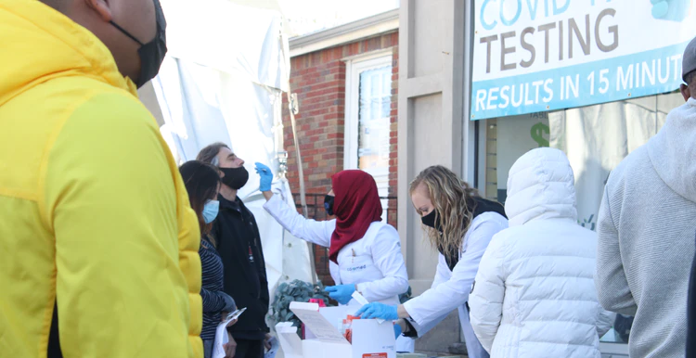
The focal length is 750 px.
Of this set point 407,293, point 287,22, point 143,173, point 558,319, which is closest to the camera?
point 143,173

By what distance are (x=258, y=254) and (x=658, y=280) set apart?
119 inches

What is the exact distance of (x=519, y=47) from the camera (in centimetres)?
587

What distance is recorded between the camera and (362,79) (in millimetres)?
10180

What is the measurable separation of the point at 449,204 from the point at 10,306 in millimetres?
3634

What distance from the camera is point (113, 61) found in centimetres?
124

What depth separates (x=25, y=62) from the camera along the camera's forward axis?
3.77 feet

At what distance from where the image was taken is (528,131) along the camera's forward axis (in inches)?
243

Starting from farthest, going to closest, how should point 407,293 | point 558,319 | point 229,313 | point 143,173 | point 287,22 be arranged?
1. point 287,22
2. point 407,293
3. point 229,313
4. point 558,319
5. point 143,173

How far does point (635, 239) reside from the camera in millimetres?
2379

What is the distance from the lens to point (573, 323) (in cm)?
308

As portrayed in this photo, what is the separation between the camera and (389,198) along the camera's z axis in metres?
9.32

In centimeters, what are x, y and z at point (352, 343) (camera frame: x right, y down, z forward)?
(2, 90, 412)

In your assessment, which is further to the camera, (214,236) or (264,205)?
(264,205)

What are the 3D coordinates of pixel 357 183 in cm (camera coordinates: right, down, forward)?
(7, 3, 555)

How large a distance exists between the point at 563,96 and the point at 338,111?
4.99m

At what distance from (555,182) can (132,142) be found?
250cm

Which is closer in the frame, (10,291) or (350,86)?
(10,291)

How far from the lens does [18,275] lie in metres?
1.07

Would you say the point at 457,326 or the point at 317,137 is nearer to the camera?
the point at 457,326

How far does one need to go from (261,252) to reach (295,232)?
1.12 metres

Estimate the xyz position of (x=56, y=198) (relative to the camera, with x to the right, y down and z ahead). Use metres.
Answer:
(-0.40, 0.03, 1.04)

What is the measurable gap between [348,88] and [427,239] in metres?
4.48
